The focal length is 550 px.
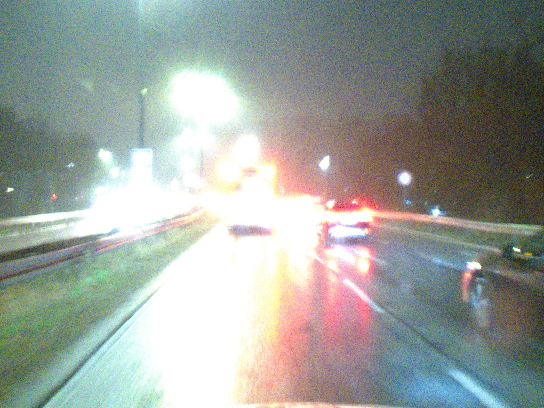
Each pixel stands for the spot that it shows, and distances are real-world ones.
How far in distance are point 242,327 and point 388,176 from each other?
2751 cm

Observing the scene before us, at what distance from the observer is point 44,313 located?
723 centimetres

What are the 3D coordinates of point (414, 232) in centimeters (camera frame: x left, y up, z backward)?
(-753, -143, -2906)

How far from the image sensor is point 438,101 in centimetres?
6067

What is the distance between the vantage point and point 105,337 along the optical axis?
6221 millimetres

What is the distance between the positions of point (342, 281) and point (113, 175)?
29.8ft

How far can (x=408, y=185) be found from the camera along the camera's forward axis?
109ft

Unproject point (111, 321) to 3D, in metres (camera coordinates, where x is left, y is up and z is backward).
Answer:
(2.08, -1.45, -7.11)

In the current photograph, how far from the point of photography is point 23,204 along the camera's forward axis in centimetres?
3999

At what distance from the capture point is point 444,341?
6.37 meters

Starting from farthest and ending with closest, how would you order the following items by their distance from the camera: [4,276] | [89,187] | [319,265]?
[89,187] → [319,265] → [4,276]

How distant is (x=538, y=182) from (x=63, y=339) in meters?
31.8

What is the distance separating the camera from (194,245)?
767 inches

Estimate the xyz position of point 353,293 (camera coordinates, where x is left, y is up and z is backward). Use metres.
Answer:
(-1.38, -1.46, -9.38)

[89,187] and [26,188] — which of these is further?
[26,188]

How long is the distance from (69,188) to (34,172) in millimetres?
20350

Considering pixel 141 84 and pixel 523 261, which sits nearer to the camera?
pixel 523 261

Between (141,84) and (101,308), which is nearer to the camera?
(101,308)

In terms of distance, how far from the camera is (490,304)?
6683mm

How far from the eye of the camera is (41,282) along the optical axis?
28.5ft

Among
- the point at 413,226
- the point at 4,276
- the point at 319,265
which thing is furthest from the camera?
the point at 413,226

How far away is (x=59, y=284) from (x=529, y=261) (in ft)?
22.4

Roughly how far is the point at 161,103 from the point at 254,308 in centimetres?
1073
